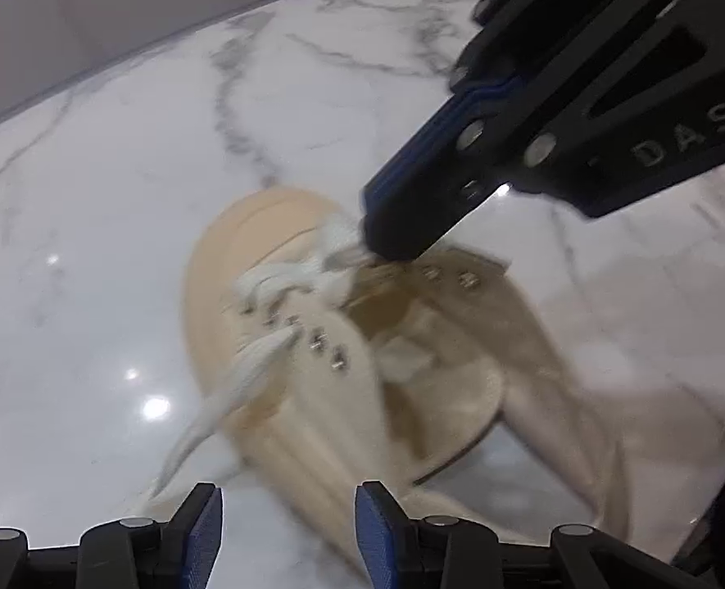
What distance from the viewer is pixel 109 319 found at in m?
0.32

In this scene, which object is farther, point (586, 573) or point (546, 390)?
point (546, 390)

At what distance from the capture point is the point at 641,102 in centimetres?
9.0

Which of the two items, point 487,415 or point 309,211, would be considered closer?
point 487,415

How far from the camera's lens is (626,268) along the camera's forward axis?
0.35 m

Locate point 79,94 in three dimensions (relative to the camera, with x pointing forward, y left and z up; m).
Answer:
(0.495, 0.252, 0.188)

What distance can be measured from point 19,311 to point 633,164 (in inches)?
13.38

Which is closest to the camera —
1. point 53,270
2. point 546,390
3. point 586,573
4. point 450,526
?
point 586,573

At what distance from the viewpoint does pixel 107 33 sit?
53.85 inches

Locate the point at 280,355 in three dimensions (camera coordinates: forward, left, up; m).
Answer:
(0.216, 0.029, -0.022)

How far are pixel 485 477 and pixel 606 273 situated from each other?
0.542 ft

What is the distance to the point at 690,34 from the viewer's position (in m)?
0.09

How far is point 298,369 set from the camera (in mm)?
214

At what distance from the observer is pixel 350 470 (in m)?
0.20

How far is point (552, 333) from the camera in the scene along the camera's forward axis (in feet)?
1.04

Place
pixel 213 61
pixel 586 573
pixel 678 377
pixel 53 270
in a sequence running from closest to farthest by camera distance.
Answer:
pixel 586 573, pixel 678 377, pixel 53 270, pixel 213 61

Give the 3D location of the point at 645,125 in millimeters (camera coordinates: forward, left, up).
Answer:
(92, -47, 29)

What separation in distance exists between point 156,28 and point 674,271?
149.4cm

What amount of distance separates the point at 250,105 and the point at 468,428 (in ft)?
1.11

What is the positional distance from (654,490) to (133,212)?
348mm

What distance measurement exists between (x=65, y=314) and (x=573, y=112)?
1.001 feet

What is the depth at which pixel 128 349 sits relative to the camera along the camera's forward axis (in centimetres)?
30.7

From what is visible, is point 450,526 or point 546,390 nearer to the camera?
point 450,526
